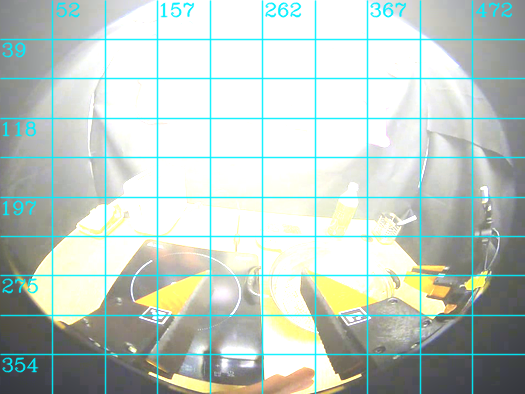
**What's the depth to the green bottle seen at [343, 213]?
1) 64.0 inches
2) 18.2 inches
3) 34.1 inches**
2) 18.2 inches

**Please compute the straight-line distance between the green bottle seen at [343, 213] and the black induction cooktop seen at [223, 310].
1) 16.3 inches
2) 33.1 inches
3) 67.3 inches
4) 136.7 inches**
1) 16.3 inches

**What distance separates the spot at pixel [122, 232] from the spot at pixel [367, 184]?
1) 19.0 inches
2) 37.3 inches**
2) 37.3 inches

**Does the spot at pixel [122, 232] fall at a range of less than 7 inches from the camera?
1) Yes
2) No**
2) No

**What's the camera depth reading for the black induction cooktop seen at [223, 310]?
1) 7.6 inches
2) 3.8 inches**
1) 7.6 inches

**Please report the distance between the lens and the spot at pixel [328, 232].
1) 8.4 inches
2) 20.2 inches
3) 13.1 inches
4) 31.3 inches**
2) 20.2 inches

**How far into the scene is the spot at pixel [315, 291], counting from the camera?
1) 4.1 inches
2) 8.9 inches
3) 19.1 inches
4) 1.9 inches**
1) 4.1 inches

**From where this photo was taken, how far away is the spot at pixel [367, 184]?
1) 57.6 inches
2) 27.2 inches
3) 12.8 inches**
2) 27.2 inches

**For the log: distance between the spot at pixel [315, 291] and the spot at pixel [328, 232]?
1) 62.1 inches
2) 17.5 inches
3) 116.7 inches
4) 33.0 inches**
2) 17.5 inches

